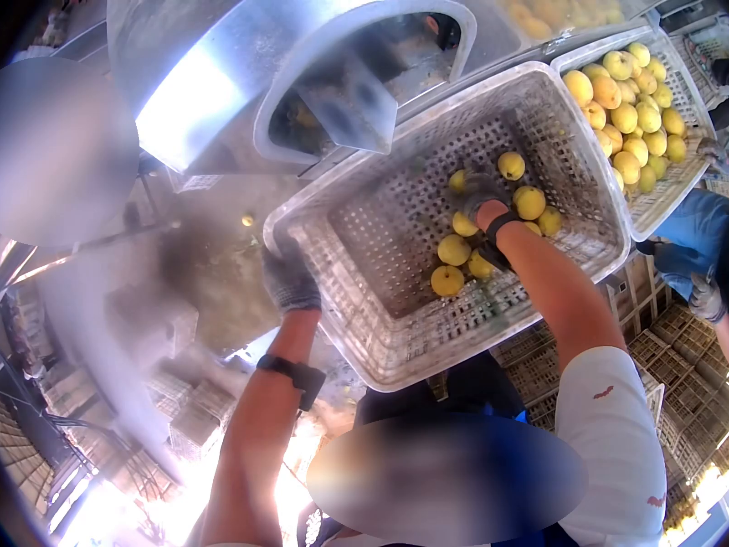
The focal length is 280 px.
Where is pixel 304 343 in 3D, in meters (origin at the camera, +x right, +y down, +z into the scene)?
(-0.085, 0.098, 0.378)

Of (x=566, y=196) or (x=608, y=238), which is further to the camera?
(x=566, y=196)

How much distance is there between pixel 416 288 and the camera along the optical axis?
2.273ft

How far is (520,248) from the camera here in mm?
379

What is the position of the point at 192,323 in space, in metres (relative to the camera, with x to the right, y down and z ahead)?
(-1.350, 0.386, 1.864)

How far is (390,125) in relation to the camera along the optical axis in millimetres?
280

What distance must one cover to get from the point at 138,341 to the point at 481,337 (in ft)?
8.946

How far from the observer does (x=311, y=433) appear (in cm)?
185.9

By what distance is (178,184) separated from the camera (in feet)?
4.358

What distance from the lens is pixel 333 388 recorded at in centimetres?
178.3

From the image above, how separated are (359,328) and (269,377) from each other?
24.2cm

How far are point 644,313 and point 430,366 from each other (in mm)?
1984

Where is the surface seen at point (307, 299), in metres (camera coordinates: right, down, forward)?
(-0.082, 0.038, 0.398)

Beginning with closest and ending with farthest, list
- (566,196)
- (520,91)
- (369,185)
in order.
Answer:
(520,91) → (566,196) → (369,185)

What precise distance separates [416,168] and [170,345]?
233.1 cm

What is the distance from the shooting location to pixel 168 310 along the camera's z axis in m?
1.834

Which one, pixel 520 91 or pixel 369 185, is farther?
pixel 369 185

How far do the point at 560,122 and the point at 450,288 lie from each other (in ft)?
1.386

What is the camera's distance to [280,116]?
300 millimetres

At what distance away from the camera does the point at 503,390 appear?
57.3cm

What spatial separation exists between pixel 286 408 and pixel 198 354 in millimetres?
2131

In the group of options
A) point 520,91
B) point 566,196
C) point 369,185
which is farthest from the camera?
point 369,185
